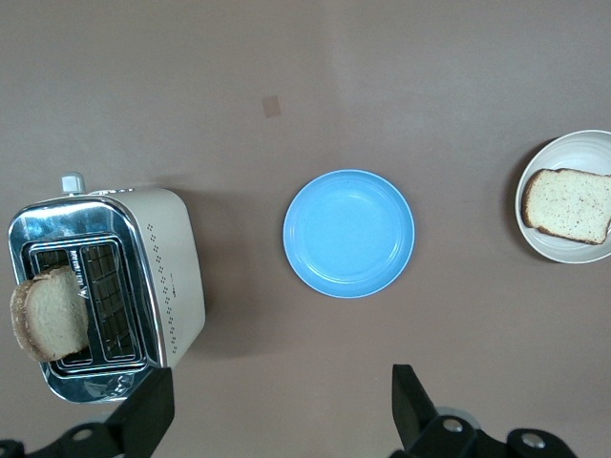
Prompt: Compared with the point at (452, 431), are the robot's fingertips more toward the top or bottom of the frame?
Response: top

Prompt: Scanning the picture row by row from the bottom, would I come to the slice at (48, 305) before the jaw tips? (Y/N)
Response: N

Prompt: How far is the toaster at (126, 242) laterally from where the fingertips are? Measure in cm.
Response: 19.2 centimetres to the left

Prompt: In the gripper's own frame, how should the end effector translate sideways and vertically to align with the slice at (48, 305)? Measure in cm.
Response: 27.5 centimetres to the left and 3.8 centimetres down

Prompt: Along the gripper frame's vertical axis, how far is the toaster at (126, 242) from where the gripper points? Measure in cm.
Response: 3.0 centimetres up

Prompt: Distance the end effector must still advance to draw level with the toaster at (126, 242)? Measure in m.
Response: approximately 0.248 metres

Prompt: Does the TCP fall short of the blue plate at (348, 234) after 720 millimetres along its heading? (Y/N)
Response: N

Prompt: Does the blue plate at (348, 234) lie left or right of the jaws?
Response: right

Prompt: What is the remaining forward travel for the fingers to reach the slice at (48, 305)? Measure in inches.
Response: approximately 9.2 inches

